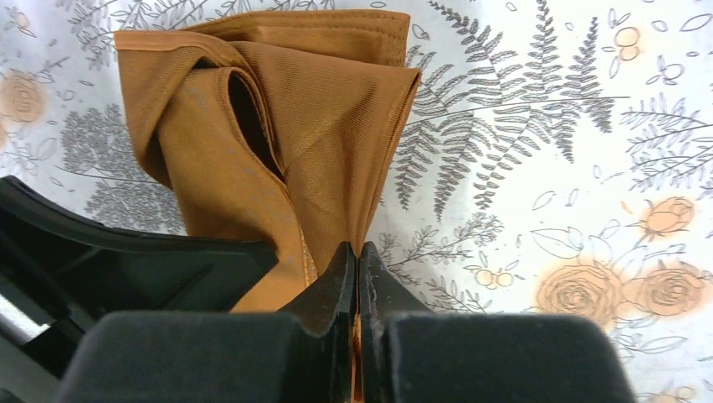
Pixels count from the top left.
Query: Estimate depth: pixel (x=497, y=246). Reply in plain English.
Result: The distance from the camera to pixel (x=497, y=246) is 186 mm.
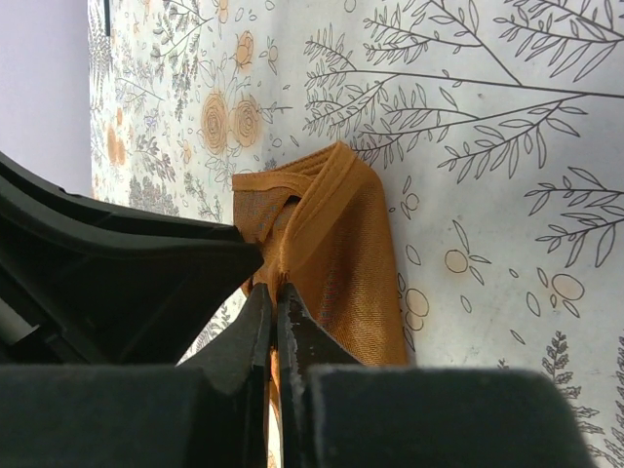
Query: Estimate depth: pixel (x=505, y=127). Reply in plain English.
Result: The distance from the camera to pixel (x=505, y=127) is 128 mm.
